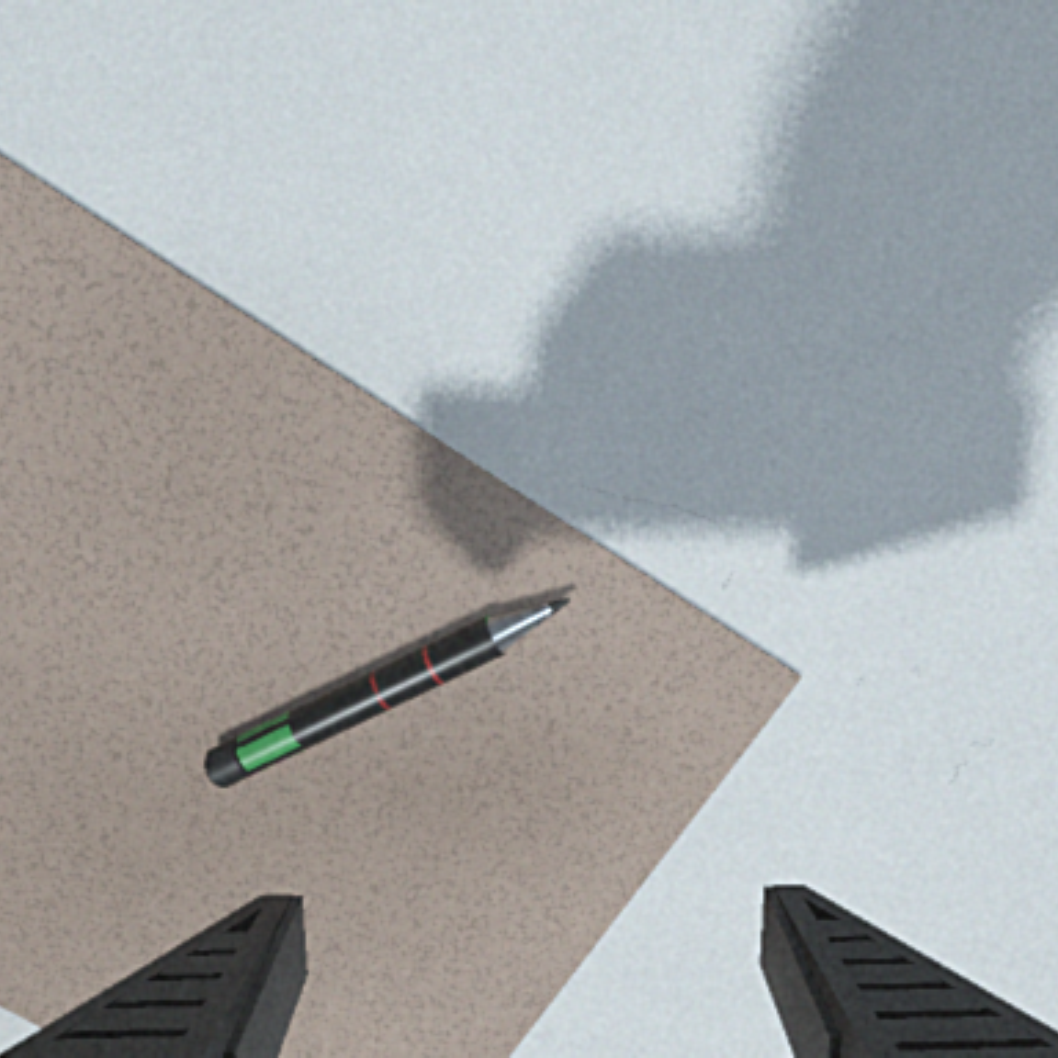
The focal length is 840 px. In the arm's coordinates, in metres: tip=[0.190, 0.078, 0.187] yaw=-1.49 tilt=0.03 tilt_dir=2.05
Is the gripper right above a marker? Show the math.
Marker: at (373, 695)
Going straight down, the gripper lands at: (543, 681)
Error right in the image ≈ -0.044 m
Error up in the image ≈ 0.002 m
Image right, in the arm's axes = (cos(yaw), sin(yaw)) = (cos(-1.49), sin(-1.49)) = (0.081, -0.997)
Image up, in the arm's axes = (-sin(yaw), cos(yaw)) = (0.997, 0.081)
Move = error right × image right + error up × image up = -0.044 × (0.081, -0.997) + 0.002 × (0.997, 0.081) = (-0.002, 0.044) m
New position = tip + move = (0.190, 0.078) + (-0.002, 0.044) = (0.188, 0.122) m
Distance to move = √((-0.002)² + 0.044²) = 0.044 m
Lined up (within 0.02 m)? 0.044 ≥ 0.02, so no
